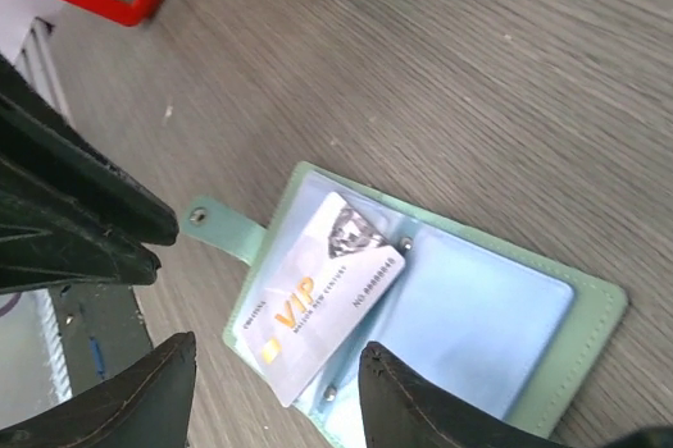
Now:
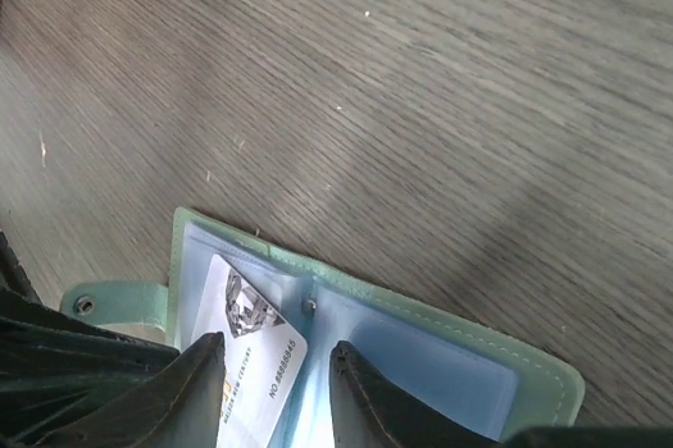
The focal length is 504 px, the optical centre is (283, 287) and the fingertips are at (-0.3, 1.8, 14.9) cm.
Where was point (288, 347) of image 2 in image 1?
[385, 264]
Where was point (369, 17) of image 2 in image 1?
[509, 39]
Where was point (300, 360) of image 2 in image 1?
[394, 274]
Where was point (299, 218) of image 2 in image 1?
[410, 177]
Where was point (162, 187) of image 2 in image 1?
[284, 147]
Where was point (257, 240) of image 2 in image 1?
[370, 188]
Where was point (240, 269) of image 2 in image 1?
[354, 204]
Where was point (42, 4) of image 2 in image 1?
[211, 1]
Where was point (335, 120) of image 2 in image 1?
[461, 107]
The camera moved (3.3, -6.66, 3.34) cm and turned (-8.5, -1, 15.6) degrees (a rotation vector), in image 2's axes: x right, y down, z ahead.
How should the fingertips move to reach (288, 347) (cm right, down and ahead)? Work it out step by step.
Match in image 1: (385, 264)
Lens distortion: small
With the camera's turn undone = (385, 264) rotated by (8.5, 1, -15.6) degrees = (376, 160)
Parallax in y = 160 - 347 = -187 px
Pixels from centre = 160 - 287 = -127 px
Depth = (focal length · move down - pixels from centre · move ahead) / parallax = (504 · (-6.66) - (-127) · 3.34) / (-187) = (-3356.64 - (-424.18)) / (-187) = -2932.46 / (-187) = 15.7 cm
Right of the camera = (x - centre x) · depth / focal length = (288 - 283) · 15.7 / 504 = 0.2 cm
Down from the camera = (y - centre y) · depth / focal length = (347 - 287) · 15.7 / 504 = 1.9 cm
Offset = (right, down, depth) - fingertips = (0.2, 1.9, 15.7) - (-0.3, 1.8, 14.9) = (0.5, 0.1, 0.8) cm
Between the fingers? yes
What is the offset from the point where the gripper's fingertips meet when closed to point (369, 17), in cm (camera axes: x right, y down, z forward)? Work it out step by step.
Match in image 1: (509, 39)
Lens distortion: small
With the camera's turn undone = (509, 39) rotated by (8.5, 1, -15.6) degrees = (449, -125)
Parallax in y = -125 - 17 = -142 px
Pixels from centre = -125 - 287 = -412 px
Depth = (focal length · move down - pixels from centre · move ahead) / parallax = (504 · (-6.66) - (-412) · 3.34) / (-142) = (-3356.64 - (-1376.08)) / (-142) = -1980.56 / (-142) = 13.9 cm
Right of the camera = (x - centre x) · depth / focal length = (369 - 283) · 13.9 / 504 = 2.4 cm
Down from the camera = (y - centre y) · depth / focal length = (17 - 287) · 13.9 / 504 = -7.4 cm
Offset = (right, down, depth) - fingertips = (2.4, -7.4, 13.9) - (-0.3, 1.8, 14.9) = (2.7, -9.2, -1.0) cm
Between the fingers? no
